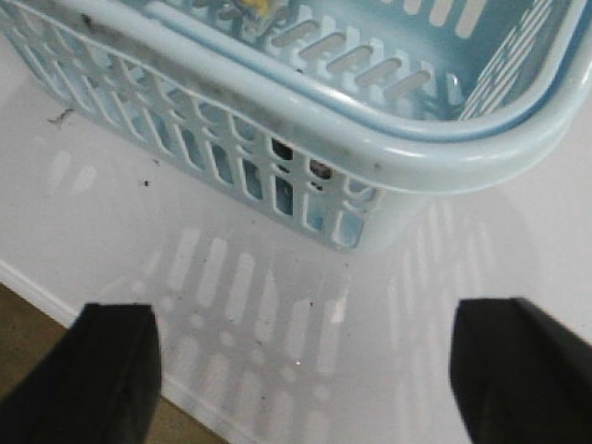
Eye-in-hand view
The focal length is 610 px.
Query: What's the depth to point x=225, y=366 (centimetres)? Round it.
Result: I'd say 34 cm.
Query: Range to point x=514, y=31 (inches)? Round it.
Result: Roughly 13 in from the viewpoint.
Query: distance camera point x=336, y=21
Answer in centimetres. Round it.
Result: Its depth is about 43 cm.
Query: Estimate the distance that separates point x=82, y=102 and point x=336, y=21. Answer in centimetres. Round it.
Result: That's roughly 18 cm.
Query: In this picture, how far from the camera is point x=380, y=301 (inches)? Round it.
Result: Around 14 in.
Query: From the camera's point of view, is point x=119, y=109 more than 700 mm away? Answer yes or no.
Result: no
